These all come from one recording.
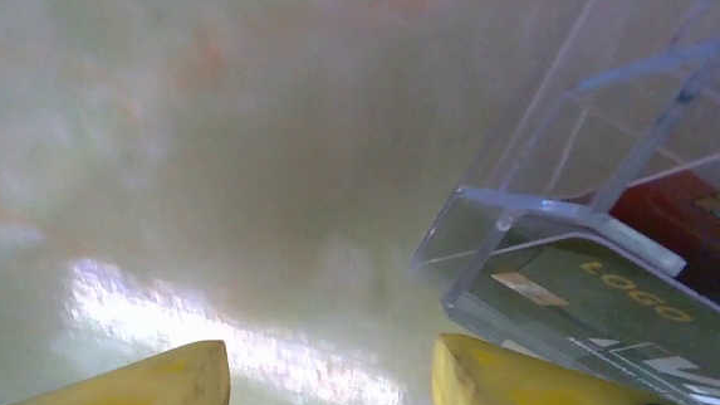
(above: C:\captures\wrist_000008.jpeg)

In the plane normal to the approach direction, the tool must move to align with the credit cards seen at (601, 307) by 4.4 centimetres to the right and 1.8 centimetres up.
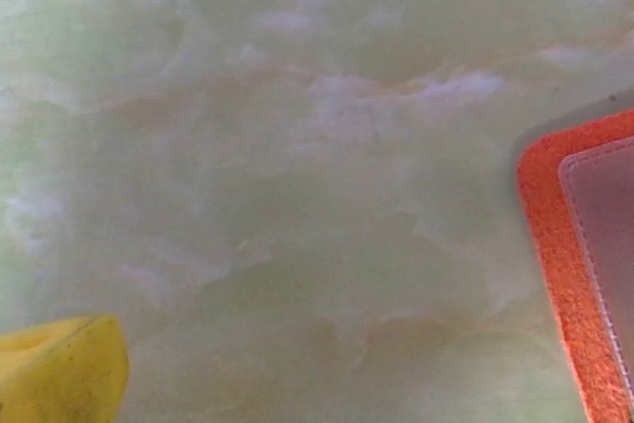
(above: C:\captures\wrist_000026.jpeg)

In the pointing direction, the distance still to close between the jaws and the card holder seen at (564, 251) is 1.0 centimetres.
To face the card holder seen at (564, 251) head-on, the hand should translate 2.8 centimetres to the right and 0.4 centimetres up.
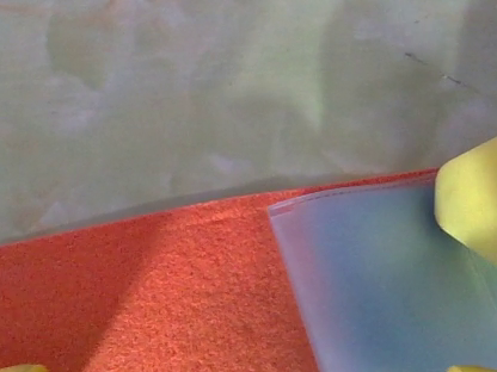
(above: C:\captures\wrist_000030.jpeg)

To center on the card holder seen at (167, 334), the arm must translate left.
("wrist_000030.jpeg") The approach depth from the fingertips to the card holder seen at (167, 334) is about 0.8 centimetres.
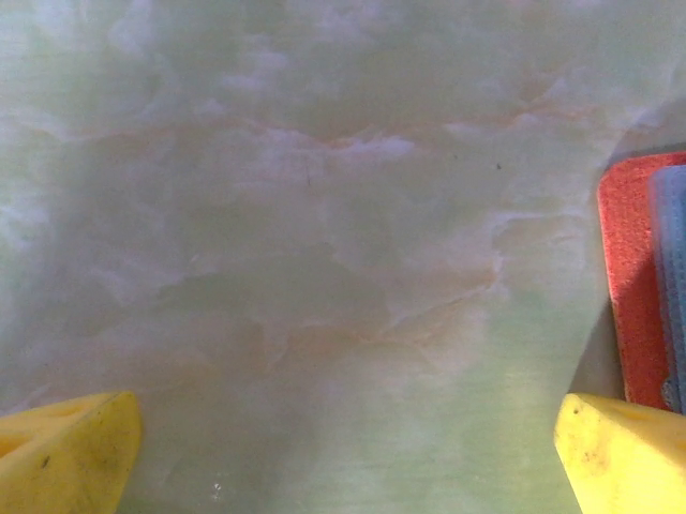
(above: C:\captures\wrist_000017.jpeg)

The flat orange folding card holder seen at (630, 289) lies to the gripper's right.
